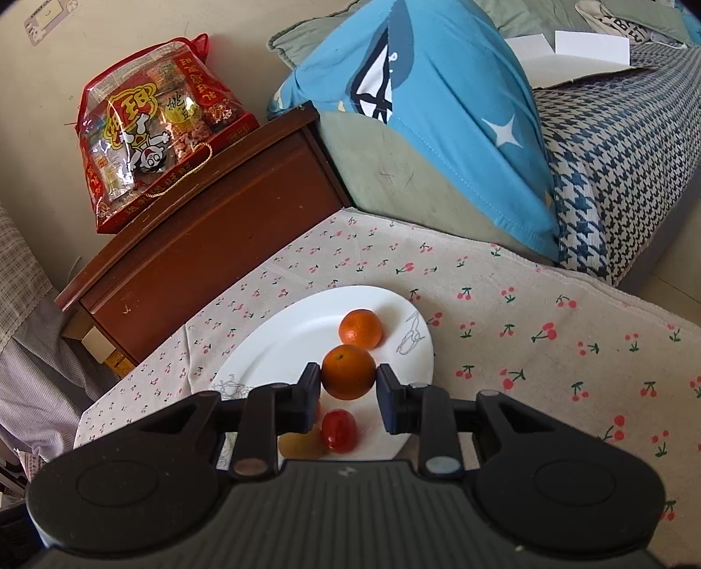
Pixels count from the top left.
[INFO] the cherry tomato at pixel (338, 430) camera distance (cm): 17.5
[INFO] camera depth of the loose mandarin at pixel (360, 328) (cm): 22.6
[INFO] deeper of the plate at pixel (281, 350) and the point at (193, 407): plate at pixel (281, 350)
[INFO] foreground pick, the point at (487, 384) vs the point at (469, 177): point at (487, 384)
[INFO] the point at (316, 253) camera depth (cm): 41.0
